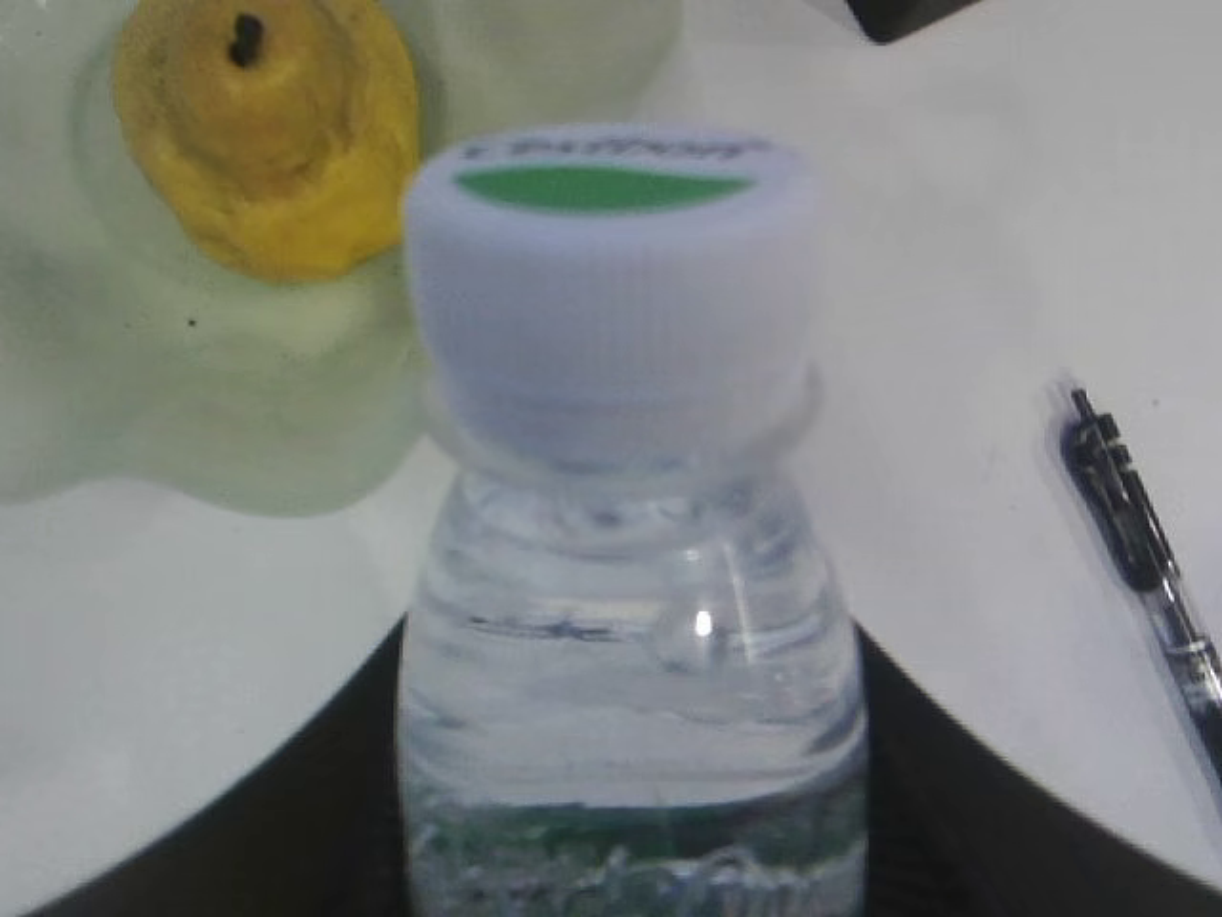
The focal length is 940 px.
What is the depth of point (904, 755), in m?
0.083
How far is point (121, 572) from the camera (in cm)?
23.8
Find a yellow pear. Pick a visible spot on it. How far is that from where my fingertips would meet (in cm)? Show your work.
Where the fingertips would meet: pixel (629, 675), depth ≈ 12.0 cm
Yellow pear: pixel (270, 113), depth ≈ 18.5 cm
Ahead = object depth - fingertip depth = 18.5 - 12.0 = 6.5 cm
Right of the fingertips ≈ -6.9 cm
Down from the fingertips ≈ -9.3 cm
Straight-line distance = √(ahead² + right² + down²) = √(6.5² + (-6.9)² + (-9.3)²) = 13.3 cm
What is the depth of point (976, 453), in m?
0.270
